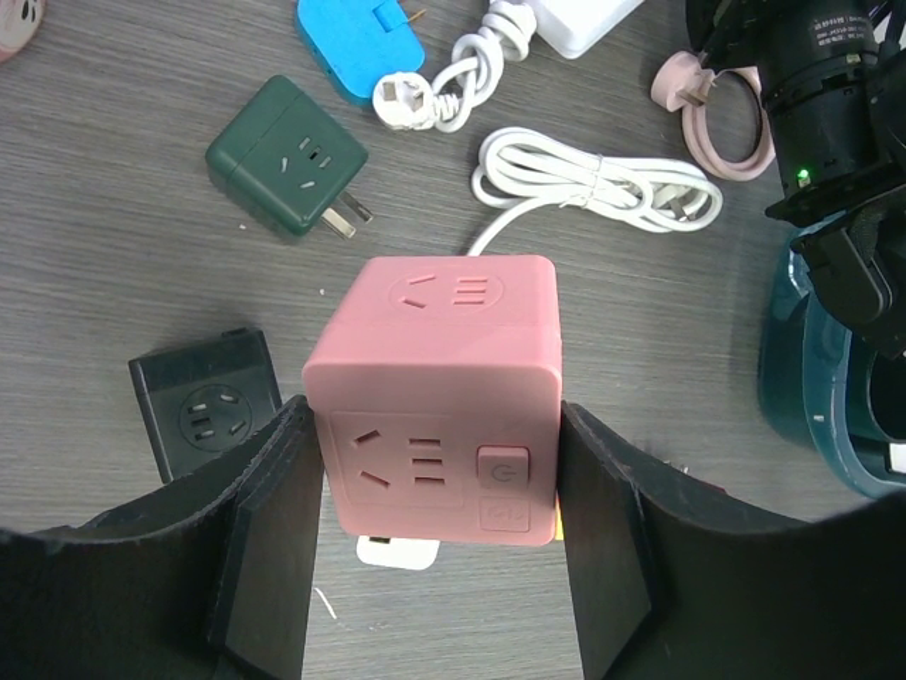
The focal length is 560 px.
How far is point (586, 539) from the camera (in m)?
0.10
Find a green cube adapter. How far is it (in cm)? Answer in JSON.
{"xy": [285, 159], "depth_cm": 26.1}
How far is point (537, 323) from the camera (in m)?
0.13
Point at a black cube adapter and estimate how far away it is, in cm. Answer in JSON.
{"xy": [205, 395], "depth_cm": 25.1}
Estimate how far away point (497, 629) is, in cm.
37.8
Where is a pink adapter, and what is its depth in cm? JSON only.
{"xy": [432, 374], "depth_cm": 12.1}
